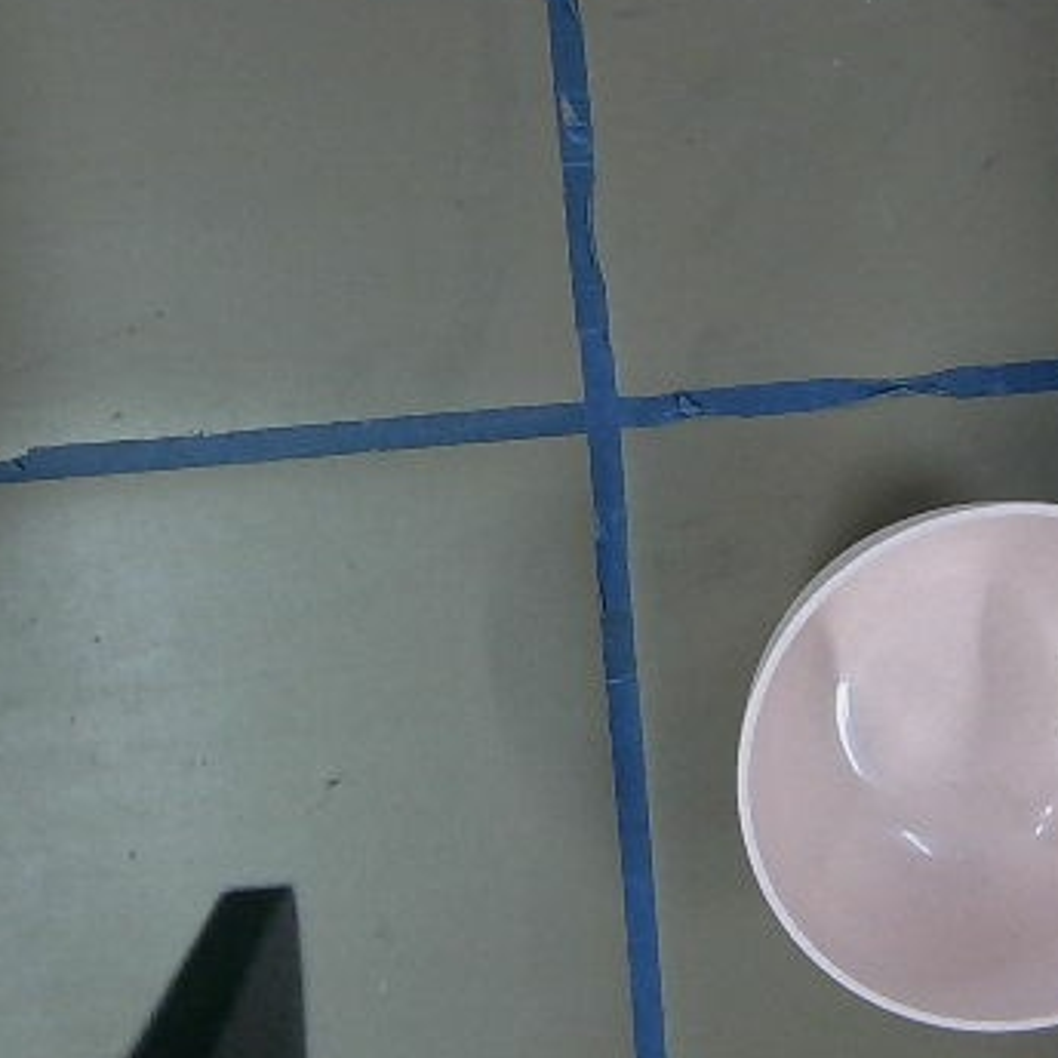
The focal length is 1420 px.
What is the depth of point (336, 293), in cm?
42.7
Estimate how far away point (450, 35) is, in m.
0.419
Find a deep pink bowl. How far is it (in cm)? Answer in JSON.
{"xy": [1013, 718], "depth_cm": 45.2}
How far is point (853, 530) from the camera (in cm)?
44.7
